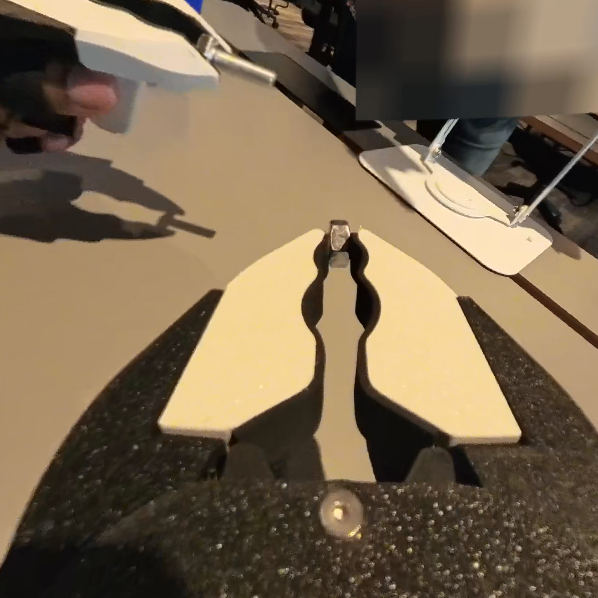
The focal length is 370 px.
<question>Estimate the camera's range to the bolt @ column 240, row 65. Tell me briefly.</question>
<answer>It's about 169 mm away.</answer>
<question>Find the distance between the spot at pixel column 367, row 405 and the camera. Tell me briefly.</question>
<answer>The depth is 72 mm.</answer>
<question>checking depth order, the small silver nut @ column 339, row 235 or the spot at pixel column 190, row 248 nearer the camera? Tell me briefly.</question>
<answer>The nearer one is the small silver nut @ column 339, row 235.</answer>
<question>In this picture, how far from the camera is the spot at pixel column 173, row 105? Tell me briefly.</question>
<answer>Estimated at 387 mm.</answer>
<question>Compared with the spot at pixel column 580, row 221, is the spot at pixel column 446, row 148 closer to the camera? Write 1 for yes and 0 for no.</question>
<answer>1</answer>
